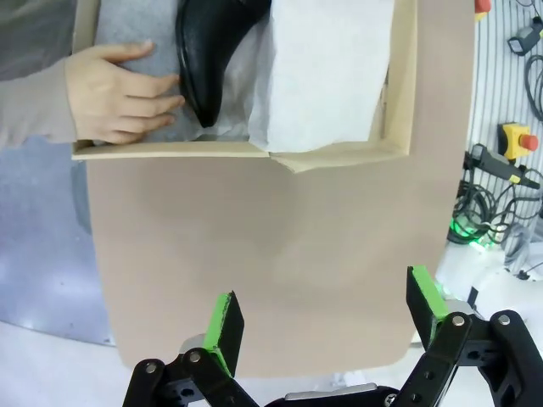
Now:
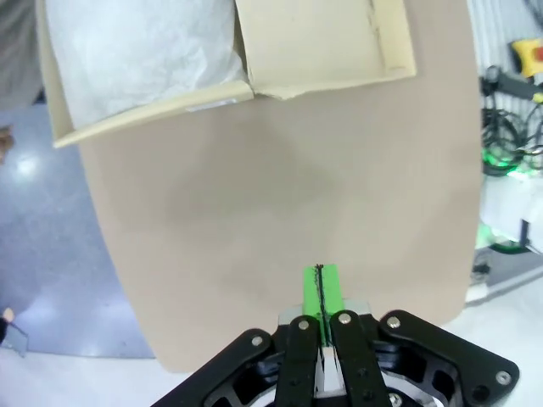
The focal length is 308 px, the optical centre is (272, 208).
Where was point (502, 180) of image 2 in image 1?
[462, 248]
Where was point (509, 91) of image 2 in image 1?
[488, 170]
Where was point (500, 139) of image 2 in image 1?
[469, 211]
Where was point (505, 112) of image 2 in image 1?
[480, 187]
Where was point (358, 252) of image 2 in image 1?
[321, 294]
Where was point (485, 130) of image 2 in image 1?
[458, 201]
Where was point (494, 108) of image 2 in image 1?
[471, 182]
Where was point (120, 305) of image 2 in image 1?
[73, 286]
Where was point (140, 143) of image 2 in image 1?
[144, 162]
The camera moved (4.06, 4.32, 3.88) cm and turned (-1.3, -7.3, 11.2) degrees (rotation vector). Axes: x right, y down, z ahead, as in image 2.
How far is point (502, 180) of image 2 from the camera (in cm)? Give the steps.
Same point in image 1: (462, 248)
Lens distortion: too large to triangulate
Depth ≈ 51.4 cm
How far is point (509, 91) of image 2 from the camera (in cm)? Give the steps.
Same point in image 1: (488, 170)
Lens distortion: too large to triangulate
Depth ≈ 47.2 cm
